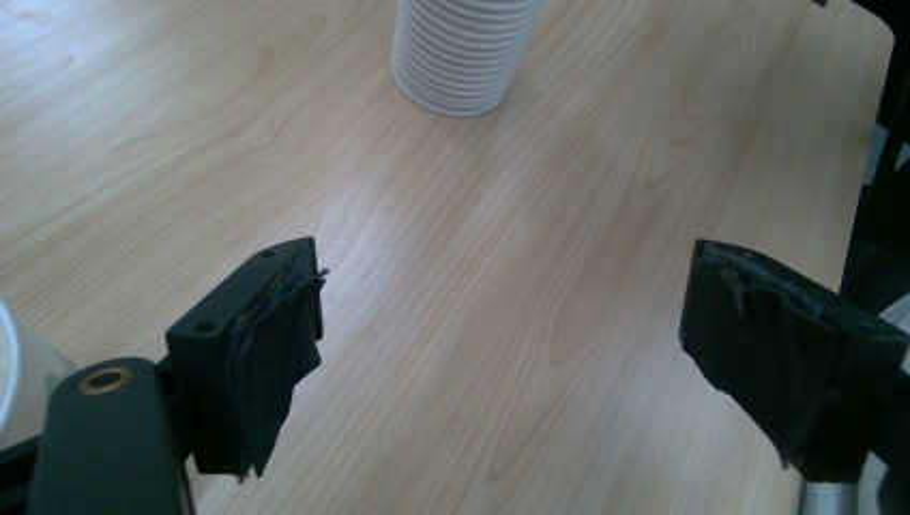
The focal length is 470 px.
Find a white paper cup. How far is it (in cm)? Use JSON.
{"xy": [460, 46], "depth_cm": 22.6}
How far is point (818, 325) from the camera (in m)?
0.064
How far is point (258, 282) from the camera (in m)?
0.077
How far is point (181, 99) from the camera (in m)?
0.234
